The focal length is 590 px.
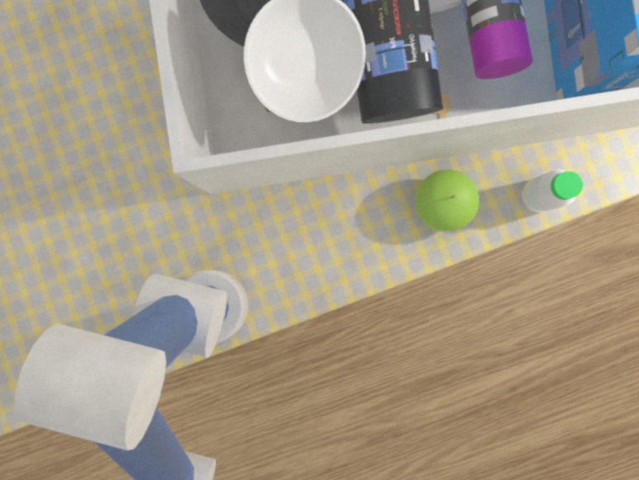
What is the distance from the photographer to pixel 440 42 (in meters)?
0.743

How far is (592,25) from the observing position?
0.620m

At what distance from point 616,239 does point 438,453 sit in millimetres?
634

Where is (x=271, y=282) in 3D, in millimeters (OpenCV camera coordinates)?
(-60, 53, 740)

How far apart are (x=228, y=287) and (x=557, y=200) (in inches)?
15.27

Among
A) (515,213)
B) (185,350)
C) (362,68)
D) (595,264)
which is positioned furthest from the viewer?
(595,264)

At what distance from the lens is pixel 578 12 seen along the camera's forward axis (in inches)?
25.55

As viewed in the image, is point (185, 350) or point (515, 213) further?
point (515, 213)

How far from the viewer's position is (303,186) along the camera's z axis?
0.744 m

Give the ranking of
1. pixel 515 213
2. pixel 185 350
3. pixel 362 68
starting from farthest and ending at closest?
pixel 515 213
pixel 362 68
pixel 185 350

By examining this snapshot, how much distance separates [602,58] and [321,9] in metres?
0.291

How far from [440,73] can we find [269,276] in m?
0.331

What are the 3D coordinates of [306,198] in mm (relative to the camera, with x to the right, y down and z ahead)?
(-16, -52, 743)

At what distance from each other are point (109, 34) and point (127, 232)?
256mm

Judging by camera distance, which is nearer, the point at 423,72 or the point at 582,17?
the point at 423,72

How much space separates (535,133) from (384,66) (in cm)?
19.8

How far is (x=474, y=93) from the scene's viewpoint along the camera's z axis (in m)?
0.739

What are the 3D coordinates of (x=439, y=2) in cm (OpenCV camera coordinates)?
(14.6, -28.9, 72.6)

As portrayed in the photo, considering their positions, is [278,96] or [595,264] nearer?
[278,96]

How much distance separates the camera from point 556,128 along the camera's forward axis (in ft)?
2.150

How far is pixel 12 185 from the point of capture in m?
0.757

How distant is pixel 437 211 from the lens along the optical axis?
675mm

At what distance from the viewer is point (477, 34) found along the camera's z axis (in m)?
0.626
